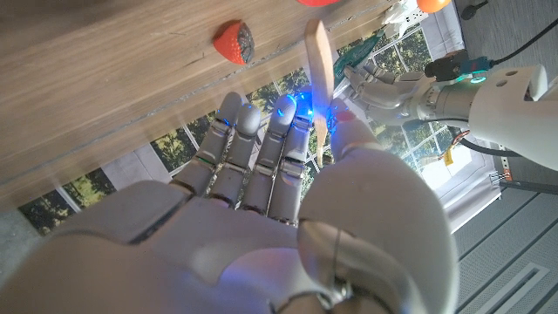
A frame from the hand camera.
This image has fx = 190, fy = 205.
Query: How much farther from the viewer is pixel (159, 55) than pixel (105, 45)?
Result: Roughly 51 millimeters.
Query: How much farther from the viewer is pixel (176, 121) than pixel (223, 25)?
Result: Roughly 302 millimeters.
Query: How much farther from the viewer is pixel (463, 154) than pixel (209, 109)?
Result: Roughly 281 millimeters.
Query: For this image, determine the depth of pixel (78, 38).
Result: Roughly 150 millimeters.
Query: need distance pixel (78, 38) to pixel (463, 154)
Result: Roughly 1202 millimeters.
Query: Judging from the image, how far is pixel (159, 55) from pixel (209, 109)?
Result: Roughly 378 millimeters.
